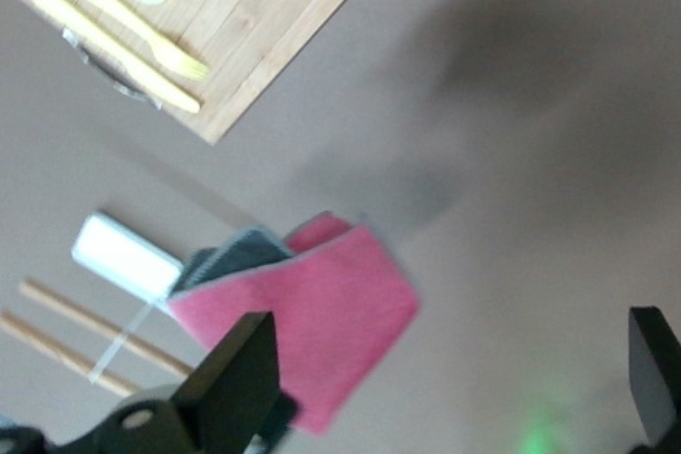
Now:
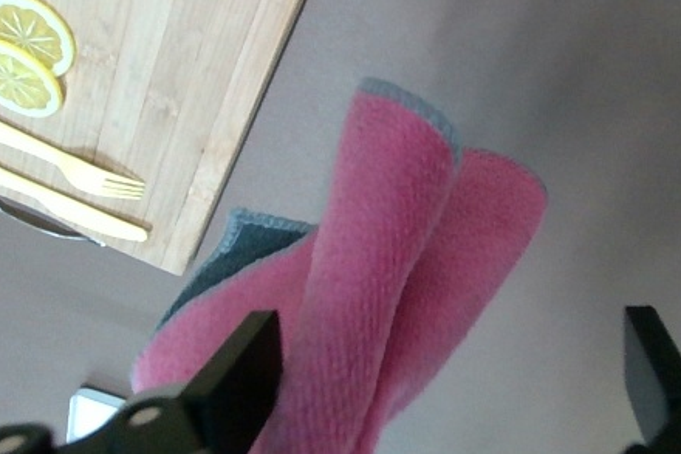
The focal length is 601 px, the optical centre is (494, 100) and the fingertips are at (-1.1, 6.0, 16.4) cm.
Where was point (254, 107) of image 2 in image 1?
[310, 37]
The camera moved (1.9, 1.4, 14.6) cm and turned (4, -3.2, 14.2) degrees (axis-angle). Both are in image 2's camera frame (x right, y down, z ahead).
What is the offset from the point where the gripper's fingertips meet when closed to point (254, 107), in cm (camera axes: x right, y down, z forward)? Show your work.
Same point in image 1: (310, 37)
Lens distortion: small
Corrected for the turn = (310, 37) rotated by (-4, 3.2, -14.2) degrees = (342, 121)
Disparity in x = 342 - 254 = 88 px
Pixels from centre = 342 - 494 = -152 px
Depth = (focal length * move right - pixels from centre * move ahead) / disparity = (601 * 1.9 - (-152) * 14.6) / 88 = (1141.9 - (-2219.2)) / 88 = 3361.1 / 88 = 38.2 cm
Right of the camera = (x - centre x) * depth / focal length = (254 - 494) * 38.2 / 601 = -15.3 cm
Down from the camera = (y - centre y) * depth / focal length = (107 - 100) * 38.2 / 601 = 0.4 cm
From the fingertips = (right, down, depth) - fingertips = (-15.3, 0.4, 38.2) - (-1.1, 6.0, 16.4) = (-14.2, -5.6, 21.8) cm
Between the fingers? no
